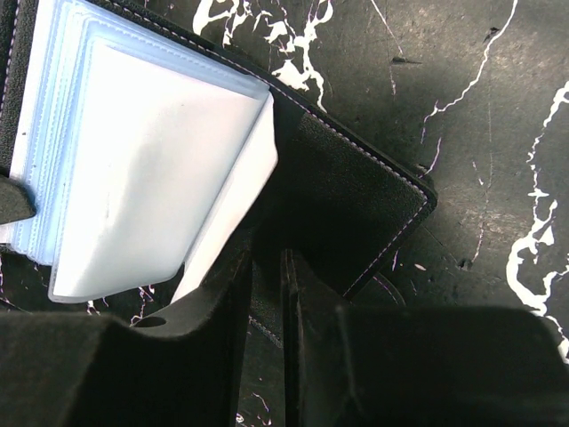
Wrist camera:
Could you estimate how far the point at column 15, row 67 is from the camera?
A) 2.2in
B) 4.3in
B) 4.3in
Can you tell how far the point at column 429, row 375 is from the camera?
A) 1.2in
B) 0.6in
A) 1.2in
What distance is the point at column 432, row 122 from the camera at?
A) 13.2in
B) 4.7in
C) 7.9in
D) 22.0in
B) 4.7in
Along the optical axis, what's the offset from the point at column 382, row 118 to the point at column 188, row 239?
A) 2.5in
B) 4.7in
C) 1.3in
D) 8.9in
C) 1.3in
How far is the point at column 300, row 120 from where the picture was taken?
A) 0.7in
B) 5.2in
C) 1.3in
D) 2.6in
B) 5.2in
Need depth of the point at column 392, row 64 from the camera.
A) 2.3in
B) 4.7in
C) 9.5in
B) 4.7in
